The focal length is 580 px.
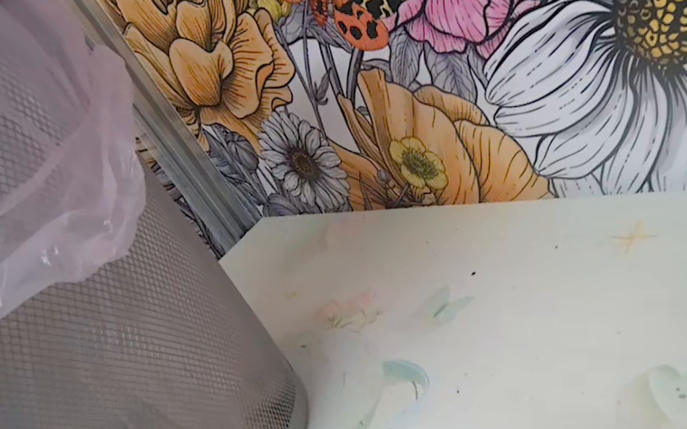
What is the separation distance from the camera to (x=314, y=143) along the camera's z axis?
2.148 ft

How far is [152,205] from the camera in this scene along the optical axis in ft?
1.08

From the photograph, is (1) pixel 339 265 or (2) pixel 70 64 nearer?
(2) pixel 70 64

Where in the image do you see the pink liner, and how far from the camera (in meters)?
(81, 150), 0.309 meters

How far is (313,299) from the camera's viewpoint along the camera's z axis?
555mm

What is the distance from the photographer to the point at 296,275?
2.006ft

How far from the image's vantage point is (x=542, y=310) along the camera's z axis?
1.227 ft

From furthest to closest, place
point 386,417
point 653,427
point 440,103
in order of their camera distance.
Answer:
point 440,103
point 386,417
point 653,427

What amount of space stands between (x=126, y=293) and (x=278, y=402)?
0.431 feet

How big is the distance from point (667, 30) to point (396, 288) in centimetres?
27.3

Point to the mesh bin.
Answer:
(53, 392)

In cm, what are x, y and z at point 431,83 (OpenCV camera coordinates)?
(7.9, -10.0, 50.7)

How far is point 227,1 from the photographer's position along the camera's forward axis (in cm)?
60.8

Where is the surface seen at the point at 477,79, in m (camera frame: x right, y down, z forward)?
(0.111, -0.099, 0.473)

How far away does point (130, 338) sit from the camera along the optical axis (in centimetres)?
31.6

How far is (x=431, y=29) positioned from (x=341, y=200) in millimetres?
261

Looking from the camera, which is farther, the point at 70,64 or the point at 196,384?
the point at 196,384

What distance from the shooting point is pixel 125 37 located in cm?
75.5

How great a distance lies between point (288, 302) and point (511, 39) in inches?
11.84
